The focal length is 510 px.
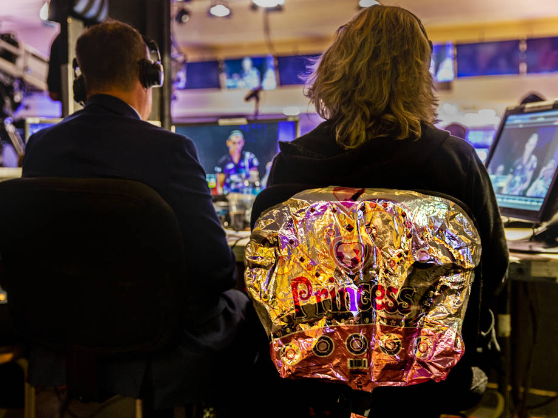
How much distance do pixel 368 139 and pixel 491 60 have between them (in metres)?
6.56

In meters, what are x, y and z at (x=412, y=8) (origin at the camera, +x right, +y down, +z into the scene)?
(1.78, -2.67, 6.78)

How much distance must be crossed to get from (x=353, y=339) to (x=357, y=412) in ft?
0.46

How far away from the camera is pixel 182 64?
594 centimetres

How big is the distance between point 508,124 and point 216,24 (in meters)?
6.82

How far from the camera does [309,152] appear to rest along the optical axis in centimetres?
106

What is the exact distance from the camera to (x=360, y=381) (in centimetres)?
82

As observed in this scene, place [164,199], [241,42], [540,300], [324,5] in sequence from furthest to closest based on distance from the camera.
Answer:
[241,42] → [324,5] → [540,300] → [164,199]

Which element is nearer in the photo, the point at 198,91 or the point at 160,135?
the point at 160,135

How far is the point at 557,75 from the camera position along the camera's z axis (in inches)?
275

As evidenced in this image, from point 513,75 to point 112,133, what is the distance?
7.10 meters

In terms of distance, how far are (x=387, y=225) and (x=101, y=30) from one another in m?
0.98

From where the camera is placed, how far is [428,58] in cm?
114

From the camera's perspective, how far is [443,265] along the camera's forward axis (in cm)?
81

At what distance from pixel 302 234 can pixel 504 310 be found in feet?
2.94

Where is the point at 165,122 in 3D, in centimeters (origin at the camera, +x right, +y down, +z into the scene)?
(-53, -40, 237)

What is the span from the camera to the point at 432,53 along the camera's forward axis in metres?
1.20

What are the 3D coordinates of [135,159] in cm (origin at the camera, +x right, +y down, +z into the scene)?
(-31, -11, 108)

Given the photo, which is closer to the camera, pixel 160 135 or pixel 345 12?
pixel 160 135

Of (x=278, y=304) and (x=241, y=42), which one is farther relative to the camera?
(x=241, y=42)

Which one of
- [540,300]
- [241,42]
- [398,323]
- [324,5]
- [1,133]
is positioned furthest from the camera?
[241,42]

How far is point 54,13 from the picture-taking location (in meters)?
2.01

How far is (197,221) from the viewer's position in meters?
1.10
